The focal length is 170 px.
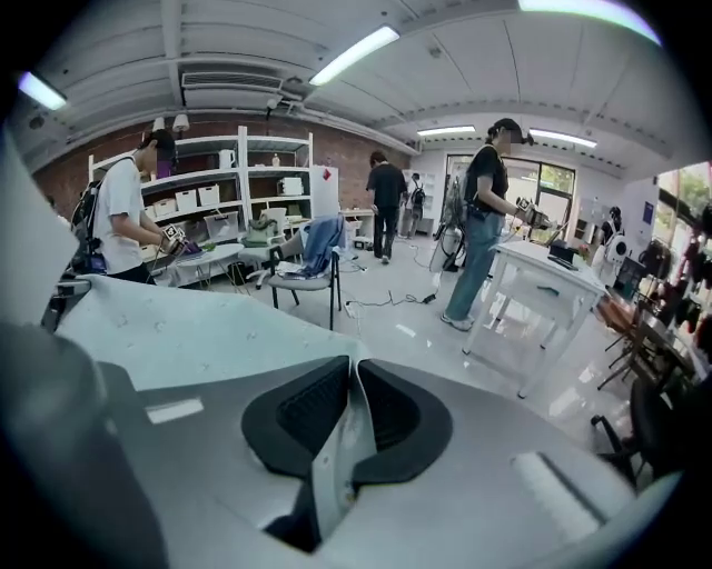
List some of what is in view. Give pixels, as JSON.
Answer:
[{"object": "white table", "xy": [544, 282]}, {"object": "cloth", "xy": [188, 328]}]

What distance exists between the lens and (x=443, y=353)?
3.392ft

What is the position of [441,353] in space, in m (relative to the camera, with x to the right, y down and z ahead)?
(0.603, 0.524, 1.038)

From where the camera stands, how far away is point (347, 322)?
1354 millimetres

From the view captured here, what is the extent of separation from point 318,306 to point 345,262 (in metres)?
1.139

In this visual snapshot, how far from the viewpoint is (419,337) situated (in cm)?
119.5

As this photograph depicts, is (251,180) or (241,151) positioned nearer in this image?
(241,151)

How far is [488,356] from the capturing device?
96.6cm

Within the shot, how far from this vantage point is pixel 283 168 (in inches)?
76.87

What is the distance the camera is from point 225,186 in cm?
197.8

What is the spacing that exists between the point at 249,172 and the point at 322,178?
1.083 metres

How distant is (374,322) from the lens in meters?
1.350

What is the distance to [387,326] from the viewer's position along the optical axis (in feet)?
4.315

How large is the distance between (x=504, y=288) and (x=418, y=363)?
70.4 centimetres

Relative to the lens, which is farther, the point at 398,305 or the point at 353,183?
the point at 353,183

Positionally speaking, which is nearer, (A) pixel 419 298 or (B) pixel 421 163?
(A) pixel 419 298

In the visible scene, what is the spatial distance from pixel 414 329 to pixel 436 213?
4.369 m

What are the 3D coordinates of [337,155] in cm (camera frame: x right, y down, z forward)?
(-34.7, -256.6, 300.9)
